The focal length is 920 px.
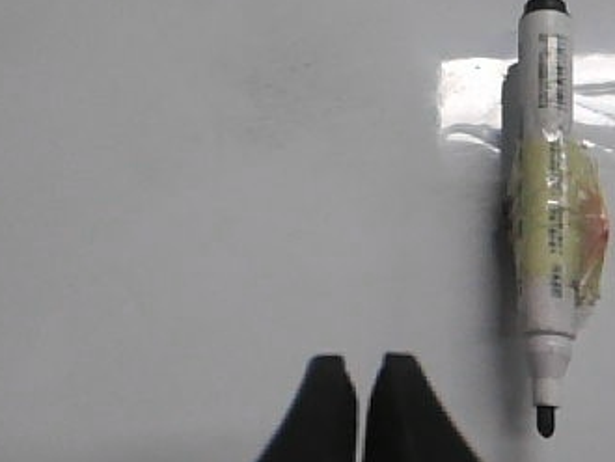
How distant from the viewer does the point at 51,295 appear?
28.1cm

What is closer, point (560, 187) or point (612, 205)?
point (560, 187)

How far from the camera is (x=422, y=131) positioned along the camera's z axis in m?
0.29

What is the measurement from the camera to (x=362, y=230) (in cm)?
28.1

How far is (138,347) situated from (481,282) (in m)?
0.10

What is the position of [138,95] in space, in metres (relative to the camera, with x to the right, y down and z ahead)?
(-0.055, -0.044, 0.300)

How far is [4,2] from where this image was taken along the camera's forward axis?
0.32 meters

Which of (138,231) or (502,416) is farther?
(138,231)

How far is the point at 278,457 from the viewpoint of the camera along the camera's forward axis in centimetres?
8.9

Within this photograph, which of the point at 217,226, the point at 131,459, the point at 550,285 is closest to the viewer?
the point at 550,285

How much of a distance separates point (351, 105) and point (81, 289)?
0.10 meters

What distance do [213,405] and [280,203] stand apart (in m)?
0.06

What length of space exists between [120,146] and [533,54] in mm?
132

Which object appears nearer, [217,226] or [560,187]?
[560,187]

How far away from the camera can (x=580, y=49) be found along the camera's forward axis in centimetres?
29.6

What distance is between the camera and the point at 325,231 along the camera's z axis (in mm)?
282

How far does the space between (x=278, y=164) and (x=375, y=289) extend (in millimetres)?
50

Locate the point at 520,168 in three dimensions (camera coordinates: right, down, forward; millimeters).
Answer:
(61, -18, 259)

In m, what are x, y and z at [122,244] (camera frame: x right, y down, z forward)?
(-0.056, 0.004, 0.285)

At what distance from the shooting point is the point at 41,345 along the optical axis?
27.6cm

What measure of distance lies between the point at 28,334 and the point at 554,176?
158 millimetres

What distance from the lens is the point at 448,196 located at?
28.2 cm

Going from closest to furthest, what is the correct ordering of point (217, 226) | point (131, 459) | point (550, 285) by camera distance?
point (550, 285)
point (131, 459)
point (217, 226)
